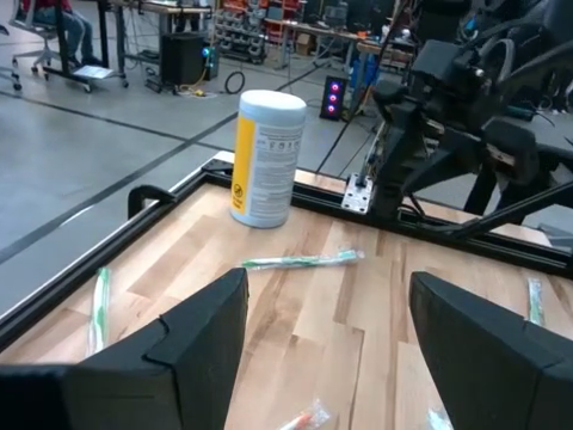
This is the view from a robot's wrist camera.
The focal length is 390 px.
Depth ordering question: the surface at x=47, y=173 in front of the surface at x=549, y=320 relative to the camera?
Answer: no
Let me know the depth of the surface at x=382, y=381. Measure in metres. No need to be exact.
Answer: 0.43m
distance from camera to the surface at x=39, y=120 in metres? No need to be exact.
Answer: 3.21m
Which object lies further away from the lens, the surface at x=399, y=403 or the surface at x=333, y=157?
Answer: the surface at x=333, y=157
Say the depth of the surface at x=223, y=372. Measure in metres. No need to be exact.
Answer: 0.08m
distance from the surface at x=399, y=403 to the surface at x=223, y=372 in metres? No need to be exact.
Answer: 0.39m
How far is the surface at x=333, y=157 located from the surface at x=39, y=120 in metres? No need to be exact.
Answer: 2.49m
